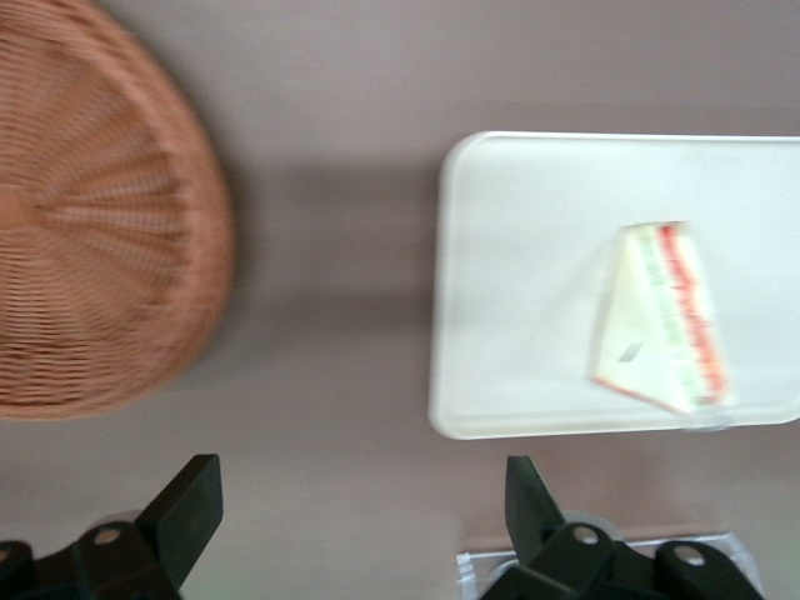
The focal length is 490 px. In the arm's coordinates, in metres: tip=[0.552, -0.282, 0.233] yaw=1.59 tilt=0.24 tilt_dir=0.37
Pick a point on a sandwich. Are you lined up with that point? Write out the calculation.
Sandwich: pixel (665, 319)
Going straight down, the gripper lands at: (360, 261)
Error right in the image ≈ 0.217 m
Error up in the image ≈ -0.031 m
Image right, in the arm's axes = (cos(yaw), sin(yaw)) = (cos(1.59), sin(1.59)) = (-0.019, 1.000)
Image up, in the arm's axes = (-sin(yaw), cos(yaw)) = (-1.000, -0.019)
Move = error right · image right + error up · image up = 0.217 · (-0.019, 1.000) + (-0.031) · (-1.000, -0.019) = (0.027, 0.218) m
Goal = tip + move = (0.552, -0.282) + (0.027, 0.218) = (0.579, -0.064) m
Length of the move = √(0.027² + 0.218²) = 0.220 m
Lined up (within 0.02 m)? 0.220 ≥ 0.02, so no
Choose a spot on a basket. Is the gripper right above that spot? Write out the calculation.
Basket: pixel (101, 225)
Going straight down, the gripper lands at: (360, 261)
Error right in the image ≈ -0.177 m
Error up in the image ≈ 0.036 m
Image right, in the arm's axes = (cos(yaw), sin(yaw)) = (cos(1.59), sin(1.59)) = (-0.019, 1.000)
Image up, in the arm's axes = (-sin(yaw), cos(yaw)) = (-1.000, -0.019)
Move = error right · image right + error up · image up = -0.177 · (-0.019, 1.000) + 0.036 · (-1.000, -0.019) = (-0.033, -0.178) m
Goal = tip + move = (0.552, -0.282) + (-0.033, -0.178) = (0.519, -0.460) m
Length of the move = √((-0.033)² + (-0.178)²) = 0.181 m
Lined up (within 0.02 m)? 0.181 ≥ 0.02, so no
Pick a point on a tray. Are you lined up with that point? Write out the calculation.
Tray: pixel (519, 281)
Going straight down, the gripper lands at: (360, 261)
Error right in the image ≈ 0.128 m
Error up in the image ≈ -0.021 m
Image right, in the arm's axes = (cos(yaw), sin(yaw)) = (cos(1.59), sin(1.59)) = (-0.019, 1.000)
Image up, in the arm's axes = (-sin(yaw), cos(yaw)) = (-1.000, -0.019)
Move = error right · image right + error up · image up = 0.128 · (-0.019, 1.000) + (-0.021) · (-1.000, -0.019) = (0.019, 0.128) m
Goal = tip + move = (0.552, -0.282) + (0.019, 0.128) = (0.571, -0.154) m
Length of the move = √(0.019² + 0.128²) = 0.129 m
Lined up (within 0.02 m)? 0.129 ≥ 0.02, so no
